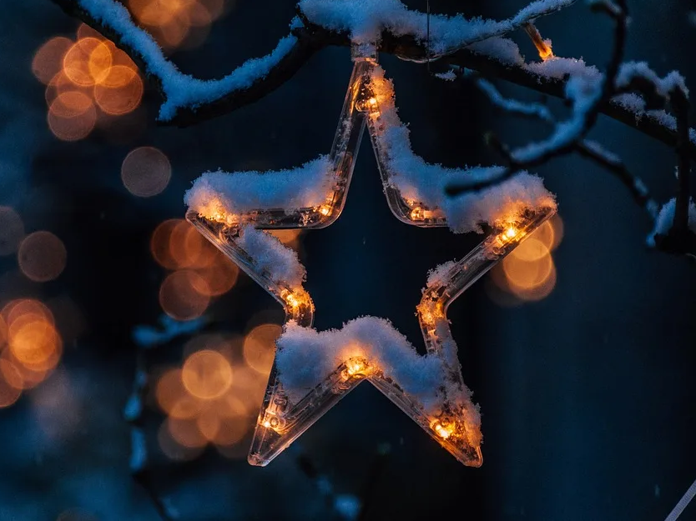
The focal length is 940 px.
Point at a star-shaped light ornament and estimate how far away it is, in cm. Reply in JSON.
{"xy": [365, 339], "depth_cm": 52.7}
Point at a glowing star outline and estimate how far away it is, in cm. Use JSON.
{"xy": [431, 308], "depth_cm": 54.5}
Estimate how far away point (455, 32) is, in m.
0.521
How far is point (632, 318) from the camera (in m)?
0.765
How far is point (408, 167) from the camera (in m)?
0.531
